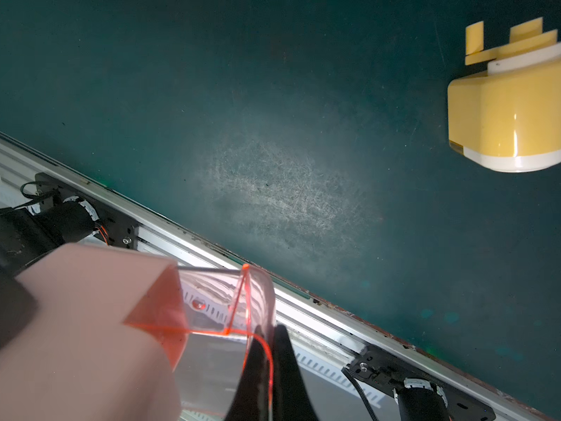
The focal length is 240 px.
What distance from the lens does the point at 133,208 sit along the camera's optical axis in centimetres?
36.9

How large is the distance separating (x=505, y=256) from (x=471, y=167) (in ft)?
0.347

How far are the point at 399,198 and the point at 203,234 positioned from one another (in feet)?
0.884

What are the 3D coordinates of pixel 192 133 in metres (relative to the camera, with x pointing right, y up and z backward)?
(-0.114, 0.093, -0.297)

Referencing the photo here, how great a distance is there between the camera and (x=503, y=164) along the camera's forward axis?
17.2 cm

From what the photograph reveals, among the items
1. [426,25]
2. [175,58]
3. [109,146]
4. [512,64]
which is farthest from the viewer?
[109,146]

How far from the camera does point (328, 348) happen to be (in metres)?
0.392

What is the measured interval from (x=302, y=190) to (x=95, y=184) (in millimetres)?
342

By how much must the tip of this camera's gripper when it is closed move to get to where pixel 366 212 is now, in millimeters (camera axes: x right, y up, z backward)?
(107, 46, -193)

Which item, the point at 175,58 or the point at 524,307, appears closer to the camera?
the point at 175,58

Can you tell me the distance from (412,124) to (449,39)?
0.068 meters

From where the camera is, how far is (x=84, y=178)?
372 mm

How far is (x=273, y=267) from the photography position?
354 millimetres

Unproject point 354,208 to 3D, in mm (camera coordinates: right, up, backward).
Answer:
(87, 2, -290)

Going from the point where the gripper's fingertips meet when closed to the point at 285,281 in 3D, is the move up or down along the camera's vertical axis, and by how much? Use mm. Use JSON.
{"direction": "down", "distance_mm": 51}

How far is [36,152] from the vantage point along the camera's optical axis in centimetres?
37.4

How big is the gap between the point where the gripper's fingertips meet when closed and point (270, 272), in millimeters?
265

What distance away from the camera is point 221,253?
36.9 cm

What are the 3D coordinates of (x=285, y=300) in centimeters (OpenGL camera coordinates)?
(0.8, -13.0, -37.4)

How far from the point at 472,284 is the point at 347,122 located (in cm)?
23.3

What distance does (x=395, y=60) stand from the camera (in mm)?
225

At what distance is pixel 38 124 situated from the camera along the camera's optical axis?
34.8 cm

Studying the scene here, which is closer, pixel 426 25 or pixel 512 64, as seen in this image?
pixel 512 64

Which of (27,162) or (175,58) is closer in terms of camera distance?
(175,58)

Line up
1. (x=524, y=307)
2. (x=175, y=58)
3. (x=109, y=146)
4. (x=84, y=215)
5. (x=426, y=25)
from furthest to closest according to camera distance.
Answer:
(x=84, y=215), (x=109, y=146), (x=524, y=307), (x=175, y=58), (x=426, y=25)

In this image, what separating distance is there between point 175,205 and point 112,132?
0.427 feet

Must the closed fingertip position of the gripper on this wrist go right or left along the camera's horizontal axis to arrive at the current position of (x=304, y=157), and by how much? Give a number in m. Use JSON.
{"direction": "right", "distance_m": 0.033}
